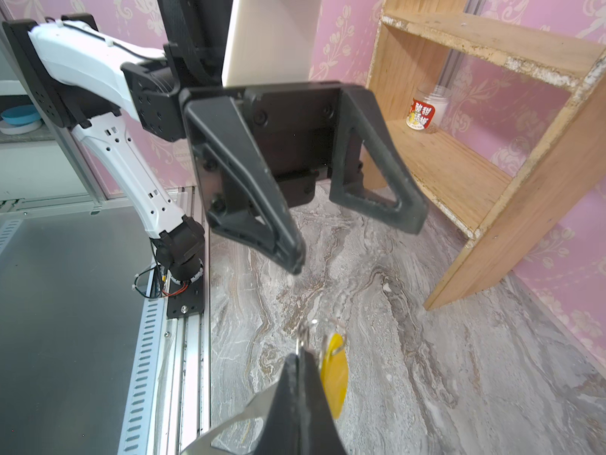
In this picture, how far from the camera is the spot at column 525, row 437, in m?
0.420 m

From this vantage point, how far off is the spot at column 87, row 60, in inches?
10.1 in

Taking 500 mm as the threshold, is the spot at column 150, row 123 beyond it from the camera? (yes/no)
No

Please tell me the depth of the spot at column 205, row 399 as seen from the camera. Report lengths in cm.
42.6 cm

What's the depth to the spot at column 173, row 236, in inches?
18.3 in

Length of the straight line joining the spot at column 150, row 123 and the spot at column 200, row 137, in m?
0.163 m

